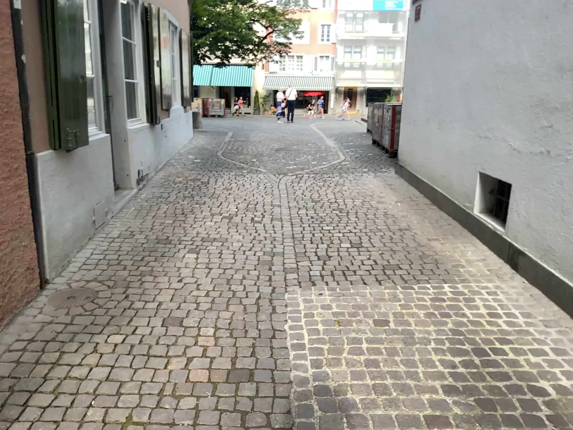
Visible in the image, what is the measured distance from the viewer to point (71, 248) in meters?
3.64

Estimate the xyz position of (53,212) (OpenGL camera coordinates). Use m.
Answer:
(-1.55, 0.02, -3.24)

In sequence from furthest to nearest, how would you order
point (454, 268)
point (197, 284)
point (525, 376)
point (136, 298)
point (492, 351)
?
1. point (454, 268)
2. point (197, 284)
3. point (136, 298)
4. point (492, 351)
5. point (525, 376)

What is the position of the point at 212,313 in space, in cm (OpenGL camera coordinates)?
(-42, -60, -289)

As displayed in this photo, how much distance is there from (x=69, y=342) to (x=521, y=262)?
3.02 metres

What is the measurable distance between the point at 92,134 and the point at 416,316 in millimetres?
3145

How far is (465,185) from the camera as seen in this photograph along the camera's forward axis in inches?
177

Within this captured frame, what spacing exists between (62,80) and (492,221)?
11.5 ft

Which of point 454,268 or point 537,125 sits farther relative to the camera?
point 454,268

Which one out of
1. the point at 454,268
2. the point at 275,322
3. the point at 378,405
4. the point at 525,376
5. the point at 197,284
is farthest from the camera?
the point at 454,268

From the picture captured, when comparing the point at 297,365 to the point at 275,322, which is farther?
the point at 275,322

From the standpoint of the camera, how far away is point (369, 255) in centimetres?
387

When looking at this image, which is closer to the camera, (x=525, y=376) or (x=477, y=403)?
(x=477, y=403)

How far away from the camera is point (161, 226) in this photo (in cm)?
446

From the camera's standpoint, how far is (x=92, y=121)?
4.33 meters

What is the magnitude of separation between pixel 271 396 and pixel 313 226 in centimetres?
258

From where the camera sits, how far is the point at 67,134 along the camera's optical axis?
3369 millimetres

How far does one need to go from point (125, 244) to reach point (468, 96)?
340 cm

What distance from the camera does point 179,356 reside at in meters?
2.45

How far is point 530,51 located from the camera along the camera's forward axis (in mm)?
3393

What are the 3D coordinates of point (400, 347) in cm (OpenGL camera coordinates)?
(64, -71, -255)

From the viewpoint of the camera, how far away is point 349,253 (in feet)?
12.9

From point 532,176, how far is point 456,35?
84.3 inches
